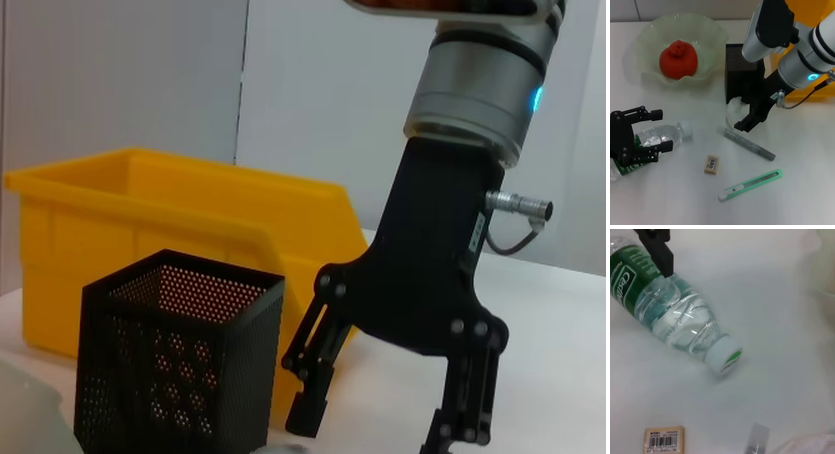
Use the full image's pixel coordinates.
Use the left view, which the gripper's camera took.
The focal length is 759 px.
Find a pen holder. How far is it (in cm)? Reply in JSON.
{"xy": [176, 369], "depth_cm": 32.9}
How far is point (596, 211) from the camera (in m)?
2.608
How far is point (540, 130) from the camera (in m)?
0.849
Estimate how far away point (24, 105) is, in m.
0.584
